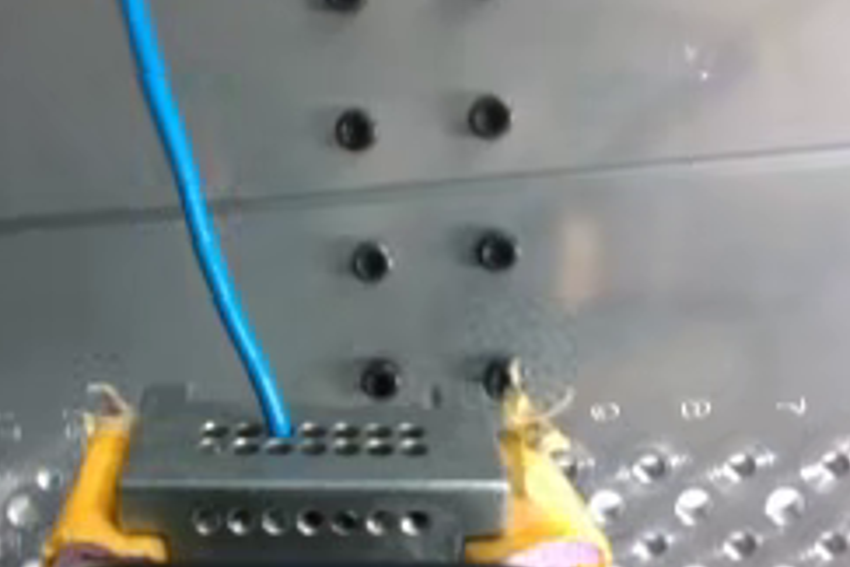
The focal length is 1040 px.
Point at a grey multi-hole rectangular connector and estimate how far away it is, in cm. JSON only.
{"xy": [379, 488], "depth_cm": 11.2}
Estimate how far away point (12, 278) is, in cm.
27.7
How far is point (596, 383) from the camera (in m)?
0.25
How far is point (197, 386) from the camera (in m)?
0.27
